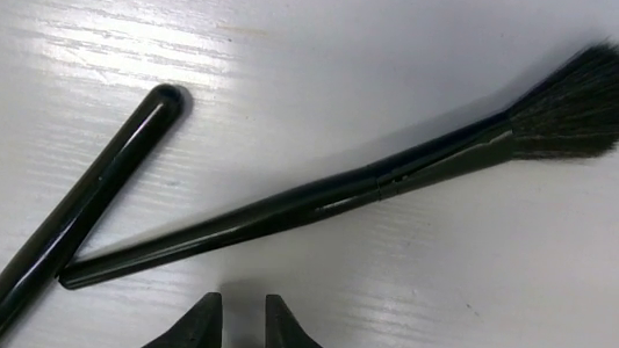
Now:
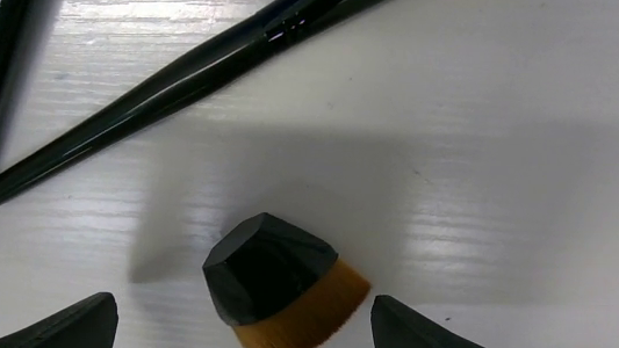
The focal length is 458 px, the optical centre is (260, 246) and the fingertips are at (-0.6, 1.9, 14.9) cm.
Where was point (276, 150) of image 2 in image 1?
[353, 274]
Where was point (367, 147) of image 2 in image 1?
[431, 282]
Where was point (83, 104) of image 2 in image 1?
[186, 209]
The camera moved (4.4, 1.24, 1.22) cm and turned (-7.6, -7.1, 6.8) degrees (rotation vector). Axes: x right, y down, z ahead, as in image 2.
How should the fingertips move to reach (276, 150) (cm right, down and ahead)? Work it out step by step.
Same point in image 1: (353, 274)
Lens distortion: small
Corrected for the turn = (353, 274) rotated by (7.6, 7.1, -6.8) degrees = (413, 198)
Parallax in x = 413 - 276 = 137 px
Pixels from centre = 413 - 260 = 153 px
Depth = (focal length · move right - pixels from centre · move ahead) / parallax = (458 · 4.4 - 153 · 1.22) / 137 = (2015.2 - 186.66) / 137 = 1828.54 / 137 = 13.3 cm
Right of the camera = (x - centre x) · depth / focal length = (276 - 260) · 13.3 / 458 = 0.5 cm
Down from the camera = (y - centre y) · depth / focal length = (150 - 246) · 13.3 / 458 = -2.8 cm
From the fingertips = (right, down, depth) - fingertips = (0.5, -2.8, 13.3) - (-0.6, 1.9, 14.9) = (1.1, -4.7, -1.6) cm
Between the fingers? no
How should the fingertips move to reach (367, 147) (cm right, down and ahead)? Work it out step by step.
Same point in image 1: (431, 282)
Lens distortion: small
Corrected for the turn = (431, 282) rotated by (7.6, 7.1, -6.8) degrees = (499, 196)
Parallax in x = 499 - 367 = 132 px
Pixels from centre = 499 - 260 = 239 px
Depth = (focal length · move right - pixels from centre · move ahead) / parallax = (458 · 4.4 - 239 · 1.22) / 132 = (2015.2 - 291.58) / 132 = 1723.62 / 132 = 13.1 cm
Right of the camera = (x - centre x) · depth / focal length = (367 - 260) · 13.1 / 458 = 3.1 cm
Down from the camera = (y - centre y) · depth / focal length = (147 - 246) · 13.1 / 458 = -2.8 cm
From the fingertips = (right, down, depth) - fingertips = (3.1, -2.8, 13.1) - (-0.6, 1.9, 14.9) = (3.7, -4.7, -1.8) cm
Between the fingers? no
